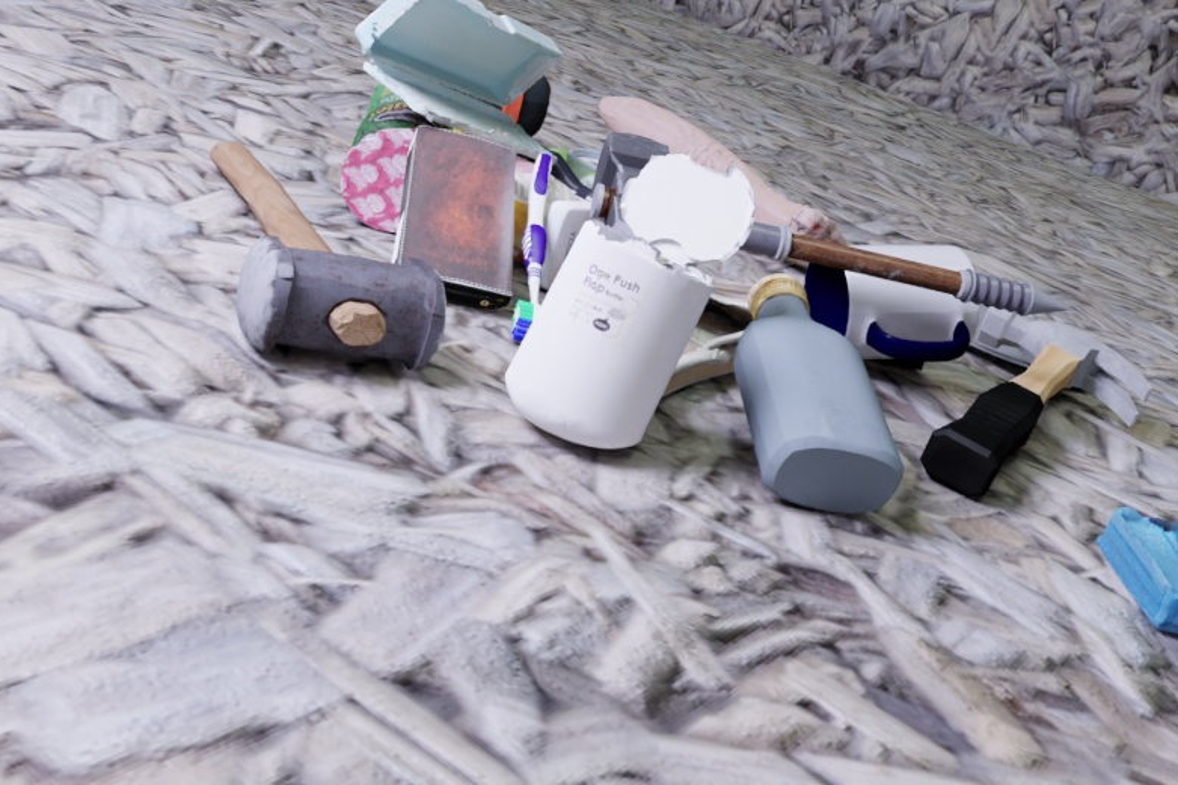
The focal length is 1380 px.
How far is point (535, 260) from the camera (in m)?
0.859
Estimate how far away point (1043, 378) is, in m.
0.908
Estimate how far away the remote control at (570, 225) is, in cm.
94.3
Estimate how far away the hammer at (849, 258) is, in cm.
88.5
